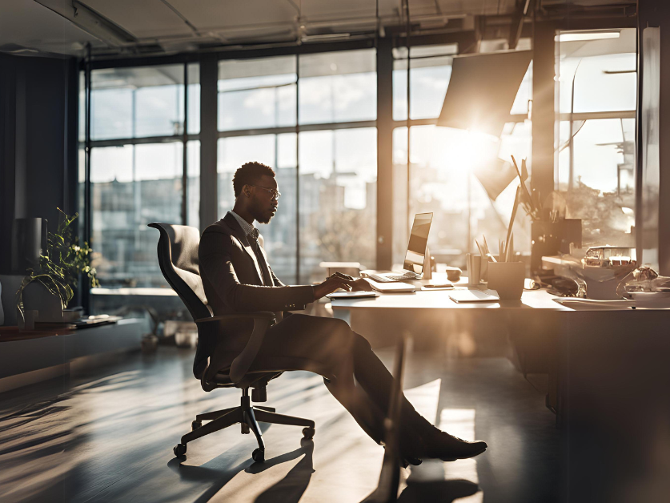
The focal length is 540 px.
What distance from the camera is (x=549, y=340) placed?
3621 mm

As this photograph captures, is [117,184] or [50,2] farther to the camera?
[117,184]

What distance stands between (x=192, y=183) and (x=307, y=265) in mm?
1907

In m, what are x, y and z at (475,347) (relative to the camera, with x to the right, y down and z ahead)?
(1.53, 1.04, 5.93)

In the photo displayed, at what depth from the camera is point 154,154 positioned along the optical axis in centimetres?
734

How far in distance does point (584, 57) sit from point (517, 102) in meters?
1.34

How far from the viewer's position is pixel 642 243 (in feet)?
13.7

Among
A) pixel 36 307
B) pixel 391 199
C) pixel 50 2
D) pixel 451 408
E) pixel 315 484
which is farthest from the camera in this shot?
pixel 391 199

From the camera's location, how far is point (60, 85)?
5419mm

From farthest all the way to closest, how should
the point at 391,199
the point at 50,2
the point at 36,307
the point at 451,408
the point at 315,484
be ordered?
the point at 391,199 → the point at 50,2 → the point at 36,307 → the point at 451,408 → the point at 315,484

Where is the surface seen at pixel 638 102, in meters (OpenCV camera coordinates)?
(2.33, -1.14, 4.22)

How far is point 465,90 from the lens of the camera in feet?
14.9

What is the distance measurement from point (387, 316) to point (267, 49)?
5712 mm

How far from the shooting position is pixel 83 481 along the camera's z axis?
2.44m

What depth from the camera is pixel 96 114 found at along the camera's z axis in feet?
24.4

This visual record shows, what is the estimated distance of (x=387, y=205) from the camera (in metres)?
6.75

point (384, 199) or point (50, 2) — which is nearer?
point (50, 2)

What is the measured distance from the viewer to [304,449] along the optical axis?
9.34 feet

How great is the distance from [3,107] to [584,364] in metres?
3.22

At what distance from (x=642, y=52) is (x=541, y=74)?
1905 millimetres

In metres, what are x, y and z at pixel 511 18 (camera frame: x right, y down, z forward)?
(1.98, -2.63, 6.14)

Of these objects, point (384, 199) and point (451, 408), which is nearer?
point (451, 408)

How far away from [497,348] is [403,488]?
377 centimetres
